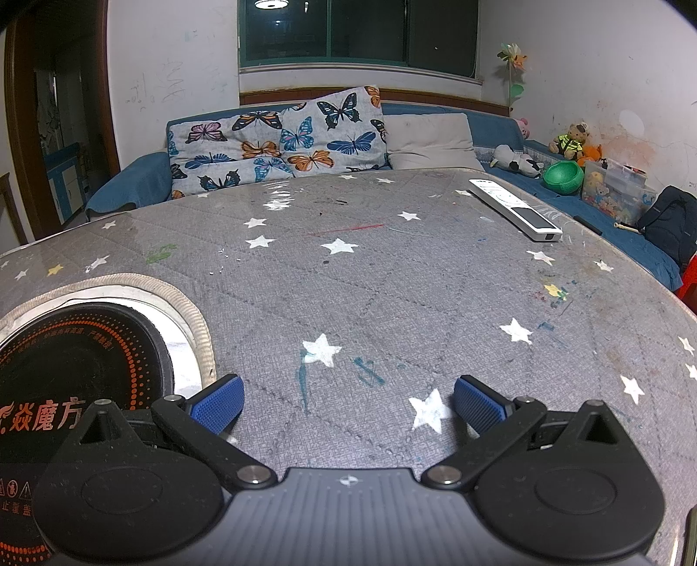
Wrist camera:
In this image, the depth of the surface at (509, 246) is roughly 11.2in.
In this image, the depth of the surface at (594, 120) is roughly 53.6in.
The scene depth at the surface at (307, 242) is 11.0in.
The z-distance from the camera to the surface at (493, 301) is 8.5in.
From the viewpoint of this photo, the surface at (98, 226) is 13.3in away.
In this photo, of the surface at (277, 310) and the surface at (118, 138), the one closer to the camera is the surface at (277, 310).
